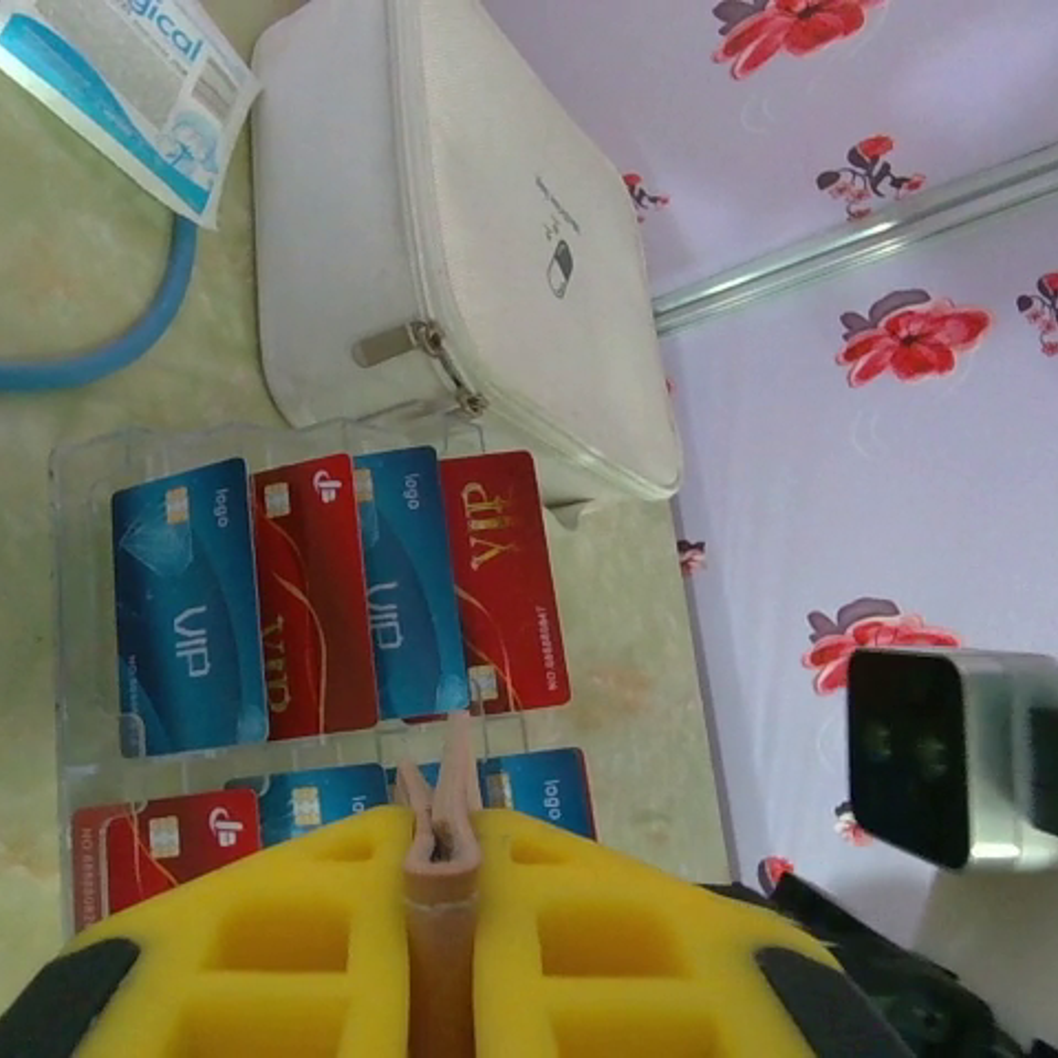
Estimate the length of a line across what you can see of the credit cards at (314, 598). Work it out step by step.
Real span: about 8.5 cm
Opposite edges: (304, 461), (325, 732)
Apparent span = sqrt((325 - 304)^2 + (732 - 461)^2) = 272 px
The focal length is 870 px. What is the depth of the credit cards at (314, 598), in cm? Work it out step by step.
Depth = focal length * real span / apparent span = 870 * 8.5 / 272 = 27.2 cm
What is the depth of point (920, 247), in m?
0.767
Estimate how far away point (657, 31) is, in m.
0.553
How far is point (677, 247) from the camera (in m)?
0.789
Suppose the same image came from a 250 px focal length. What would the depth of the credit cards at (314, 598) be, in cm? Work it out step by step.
Depth = focal length * real span / apparent span = 250 * 8.5 / 272 = 7.8 cm
